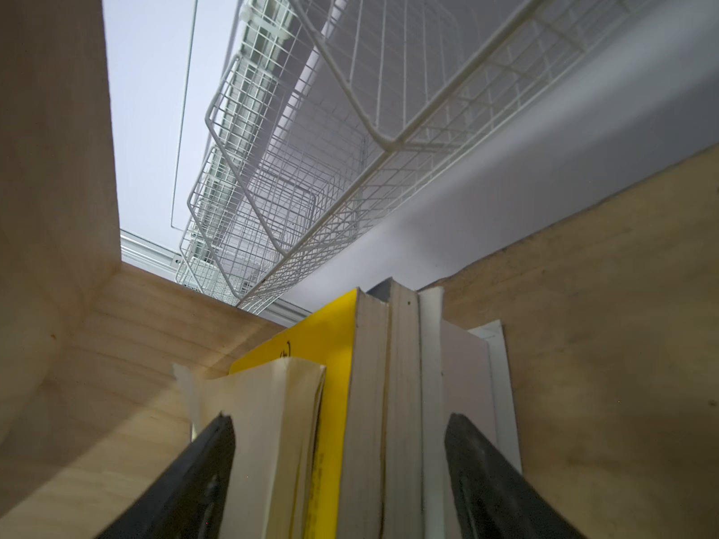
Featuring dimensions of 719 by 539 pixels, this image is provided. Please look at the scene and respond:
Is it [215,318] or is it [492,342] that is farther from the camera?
[215,318]

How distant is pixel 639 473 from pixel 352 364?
9.2 cm

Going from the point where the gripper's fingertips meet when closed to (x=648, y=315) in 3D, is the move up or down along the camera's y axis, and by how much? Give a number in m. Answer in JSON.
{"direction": "up", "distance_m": 0.033}

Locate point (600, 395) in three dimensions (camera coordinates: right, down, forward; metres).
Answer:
(0.085, 0.042, 0.115)

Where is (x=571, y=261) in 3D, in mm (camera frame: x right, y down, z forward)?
(93, -4, 140)

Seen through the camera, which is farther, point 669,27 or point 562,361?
point 669,27

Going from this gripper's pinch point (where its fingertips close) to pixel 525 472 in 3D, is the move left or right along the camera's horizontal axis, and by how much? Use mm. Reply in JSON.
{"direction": "right", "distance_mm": 72}

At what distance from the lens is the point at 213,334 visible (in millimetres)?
279

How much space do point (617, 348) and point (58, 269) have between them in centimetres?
27.3

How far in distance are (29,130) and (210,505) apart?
0.140m

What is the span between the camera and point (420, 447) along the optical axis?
11.2cm

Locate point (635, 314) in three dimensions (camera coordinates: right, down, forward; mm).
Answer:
(97, 15, 115)

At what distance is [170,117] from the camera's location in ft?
0.984

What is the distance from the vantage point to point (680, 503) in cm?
9.2

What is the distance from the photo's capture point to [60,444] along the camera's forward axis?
19.8cm

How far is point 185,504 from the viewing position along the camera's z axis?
69 mm

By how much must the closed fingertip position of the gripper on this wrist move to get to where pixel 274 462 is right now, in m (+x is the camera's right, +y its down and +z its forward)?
(-0.020, 0.012, 0.005)

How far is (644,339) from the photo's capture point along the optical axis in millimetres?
110

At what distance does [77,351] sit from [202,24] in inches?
10.06

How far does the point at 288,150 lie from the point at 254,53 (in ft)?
0.318

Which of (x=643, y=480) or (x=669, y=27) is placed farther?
(x=669, y=27)

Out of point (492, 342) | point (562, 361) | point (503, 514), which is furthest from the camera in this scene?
point (492, 342)

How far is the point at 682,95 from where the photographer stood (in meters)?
0.237

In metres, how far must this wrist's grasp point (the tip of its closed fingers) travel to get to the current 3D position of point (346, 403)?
0.010

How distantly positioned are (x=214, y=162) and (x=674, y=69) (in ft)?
1.340

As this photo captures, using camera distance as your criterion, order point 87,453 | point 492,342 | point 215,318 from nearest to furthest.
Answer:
point 492,342 → point 87,453 → point 215,318

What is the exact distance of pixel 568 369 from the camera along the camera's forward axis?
0.126m
